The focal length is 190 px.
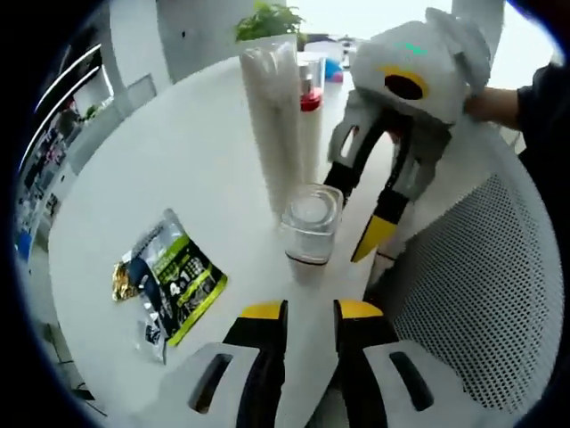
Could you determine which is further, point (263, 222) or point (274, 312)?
point (263, 222)

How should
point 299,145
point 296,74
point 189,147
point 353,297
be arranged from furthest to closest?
1. point 189,147
2. point 353,297
3. point 299,145
4. point 296,74

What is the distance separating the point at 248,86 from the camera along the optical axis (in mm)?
78

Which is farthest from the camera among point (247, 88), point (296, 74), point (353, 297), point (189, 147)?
point (189, 147)

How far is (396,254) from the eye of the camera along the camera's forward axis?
0.201 meters

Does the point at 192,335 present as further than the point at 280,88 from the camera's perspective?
Yes

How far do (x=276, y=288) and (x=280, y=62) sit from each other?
0.188 m

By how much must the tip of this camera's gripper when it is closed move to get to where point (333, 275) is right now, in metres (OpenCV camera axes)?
(0.033, 0.007, 0.063)

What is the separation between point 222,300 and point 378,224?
16.6 cm

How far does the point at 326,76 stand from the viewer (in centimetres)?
46.7

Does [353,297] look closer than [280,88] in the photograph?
No

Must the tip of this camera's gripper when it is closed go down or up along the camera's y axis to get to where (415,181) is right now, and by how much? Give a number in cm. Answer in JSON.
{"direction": "up", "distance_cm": 7.8}

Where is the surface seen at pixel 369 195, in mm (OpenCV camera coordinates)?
(87, -31, 241)

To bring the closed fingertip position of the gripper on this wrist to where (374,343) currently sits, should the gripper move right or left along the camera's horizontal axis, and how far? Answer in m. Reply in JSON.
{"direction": "right", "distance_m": 0.030}

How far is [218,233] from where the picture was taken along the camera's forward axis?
211 millimetres

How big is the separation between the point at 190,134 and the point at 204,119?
6.0 cm

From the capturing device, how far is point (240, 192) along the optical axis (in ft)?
0.796

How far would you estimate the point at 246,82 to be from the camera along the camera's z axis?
76 mm

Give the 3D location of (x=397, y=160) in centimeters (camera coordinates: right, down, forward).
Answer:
(7.1, -4.5, 12.6)

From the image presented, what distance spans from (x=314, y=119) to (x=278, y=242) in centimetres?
13.2

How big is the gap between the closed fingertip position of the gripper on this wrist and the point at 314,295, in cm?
6.0

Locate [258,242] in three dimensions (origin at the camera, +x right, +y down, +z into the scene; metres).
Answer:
(-0.050, 0.026, 0.206)

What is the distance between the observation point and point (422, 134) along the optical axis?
108 mm

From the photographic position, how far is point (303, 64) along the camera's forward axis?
11.0 centimetres

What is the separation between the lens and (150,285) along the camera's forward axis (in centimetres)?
16.8

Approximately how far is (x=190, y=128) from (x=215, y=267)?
350 millimetres

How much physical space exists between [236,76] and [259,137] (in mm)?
731
